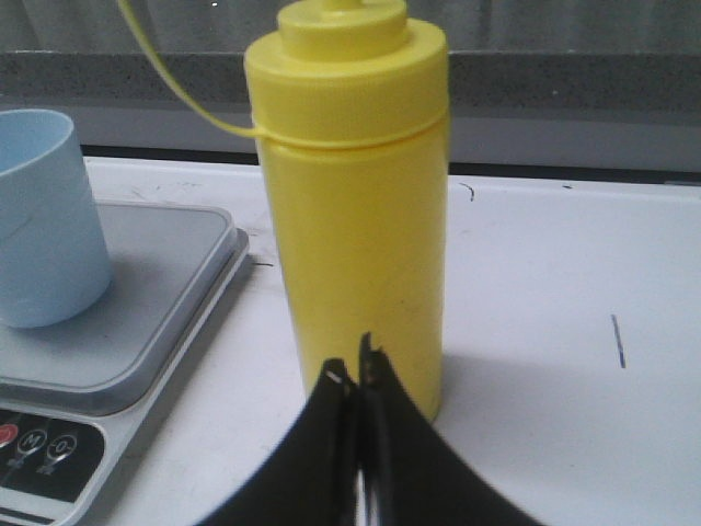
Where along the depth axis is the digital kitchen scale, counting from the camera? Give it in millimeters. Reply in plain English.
Estimated at 229 mm.

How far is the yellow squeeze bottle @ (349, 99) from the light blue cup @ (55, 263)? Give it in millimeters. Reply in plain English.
I'd say 165 mm.

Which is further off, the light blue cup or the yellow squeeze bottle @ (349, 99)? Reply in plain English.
The light blue cup.

